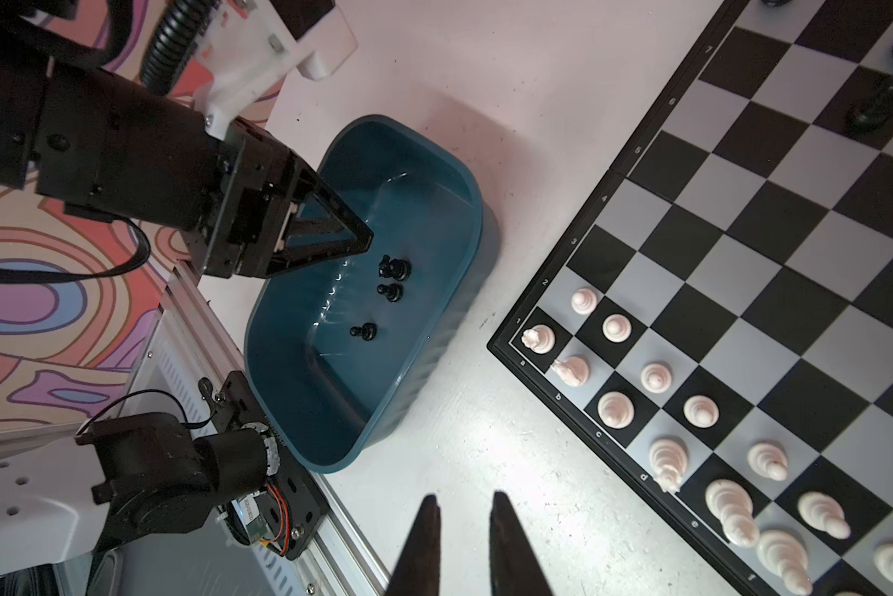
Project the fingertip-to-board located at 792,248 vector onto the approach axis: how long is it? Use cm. 12
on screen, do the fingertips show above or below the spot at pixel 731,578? above
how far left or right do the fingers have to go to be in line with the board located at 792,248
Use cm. 18 right
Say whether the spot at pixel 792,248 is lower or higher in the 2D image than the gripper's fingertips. higher
